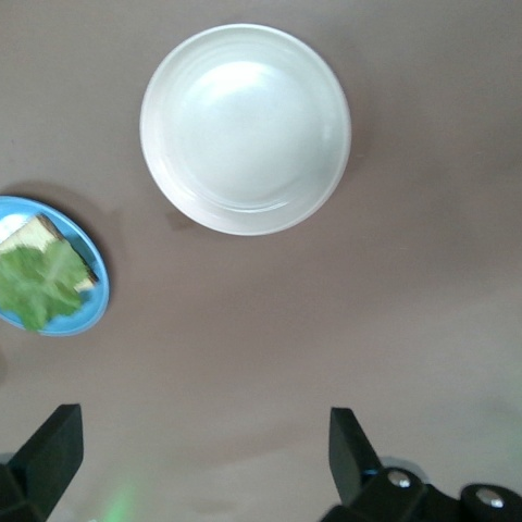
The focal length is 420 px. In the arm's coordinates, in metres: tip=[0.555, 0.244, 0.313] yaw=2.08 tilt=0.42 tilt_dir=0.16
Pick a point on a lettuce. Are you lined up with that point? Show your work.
Lettuce: at (39, 282)
Going straight down, the gripper lands at: (270, 172)
Offset right in the picture ≈ -0.280 m
Offset up in the picture ≈ -0.142 m
Picture right, in the arm's axes = (cos(yaw), sin(yaw)) = (cos(2.08), sin(2.08)) = (-0.487, 0.873)
Picture up, in the arm's axes = (-sin(yaw), cos(yaw)) = (-0.873, -0.487)
Move = offset right × picture right + offset up × picture up = -0.280 × (-0.487, 0.873) + (-0.142) × (-0.873, -0.487) = (0.260, -0.175) m
Goal = tip + move = (0.555, 0.244) + (0.260, -0.175) = (0.815, 0.069) m
Distance to move = √(0.260² + (-0.175)²) = 0.313 m
Lined up (within 0.02 m)? 0.313 ≥ 0.02, so no
